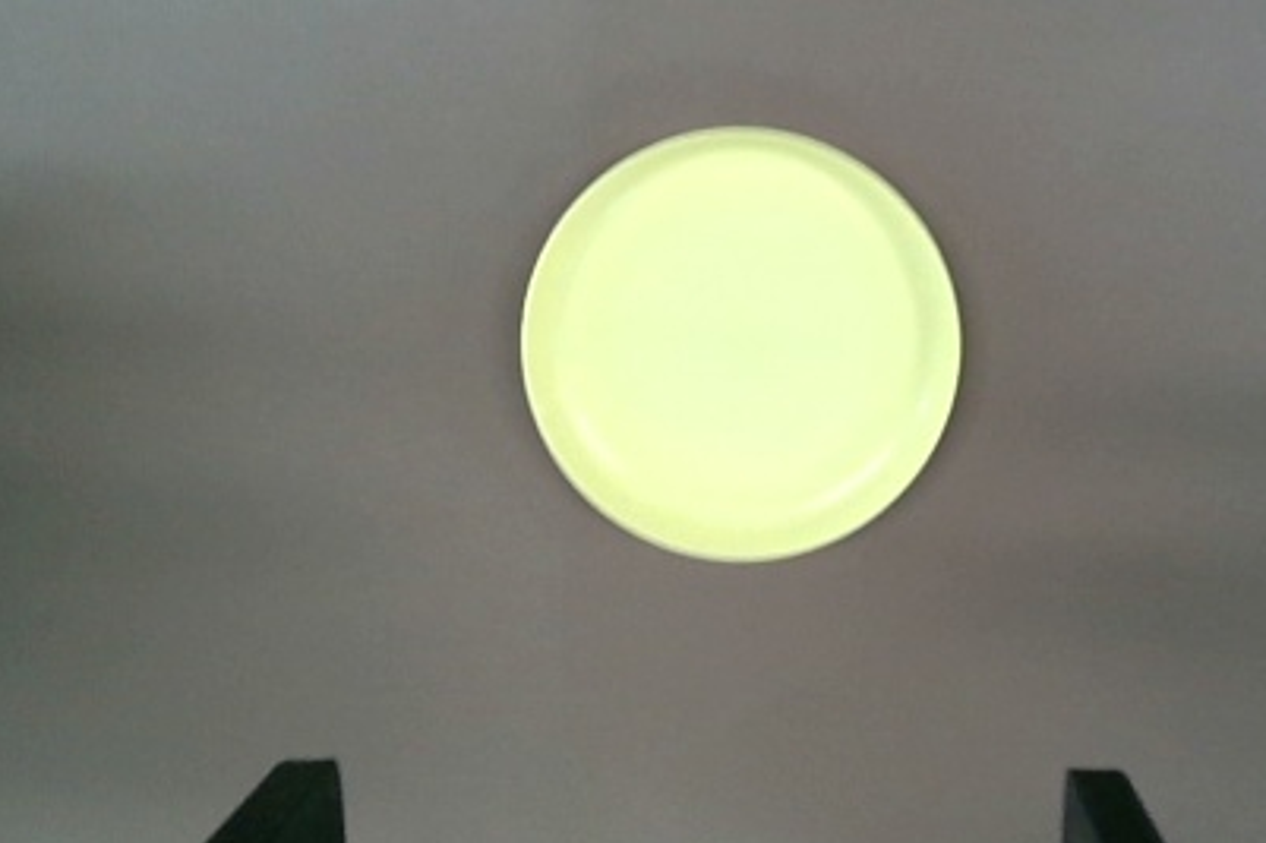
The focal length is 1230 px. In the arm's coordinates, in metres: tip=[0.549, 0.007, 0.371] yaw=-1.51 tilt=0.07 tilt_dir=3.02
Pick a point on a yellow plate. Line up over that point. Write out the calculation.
Yellow plate: at (743, 304)
Where the gripper would land: (774, 336)
Offset right in the image ≈ -0.012 m
Offset up in the image ≈ 0.015 m
Image right, in the arm's axes = (cos(yaw), sin(yaw)) = (cos(-1.51), sin(-1.51)) = (0.061, -0.998)
Image up, in the arm's axes = (-sin(yaw), cos(yaw)) = (0.998, 0.061)
Move = offset right × image right + offset up × image up = -0.012 × (0.061, -0.998) + 0.015 × (0.998, 0.061) = (0.014, 0.013) m
Target = tip + move = (0.549, 0.007) + (0.014, 0.013) = (0.563, 0.020) m
Length of the move = √(0.014² + 0.013²) = 0.019 m
Lined up before moving (within 0.02 m)? 0.019 < 0.02, so yes
